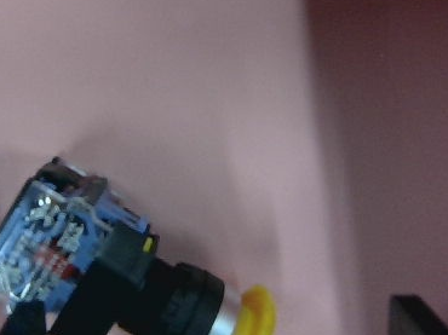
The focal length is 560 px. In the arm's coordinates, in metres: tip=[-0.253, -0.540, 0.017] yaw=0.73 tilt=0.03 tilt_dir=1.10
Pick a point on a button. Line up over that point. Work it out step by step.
Button: at (126, 283)
Going straight down, the gripper lands at: (213, 311)
Offset right in the image ≈ -0.024 m
Offset up in the image ≈ 0.016 m
Image right, in the arm's axes = (cos(yaw), sin(yaw)) = (cos(0.73), sin(0.73)) = (0.745, 0.667)
Image up, in the arm's axes = (-sin(yaw), cos(yaw)) = (-0.667, 0.745)
Move = offset right × image right + offset up × image up = -0.024 × (0.745, 0.667) + 0.016 × (-0.667, 0.745) = (-0.029, -0.004) m
New position = tip + move = (-0.253, -0.540) + (-0.029, -0.004) = (-0.282, -0.544) m
Distance to move = √((-0.029)² + (-0.004)²) = 0.029 m
Lined up already (within 0.02 m)? 0.029 ≥ 0.02, so no
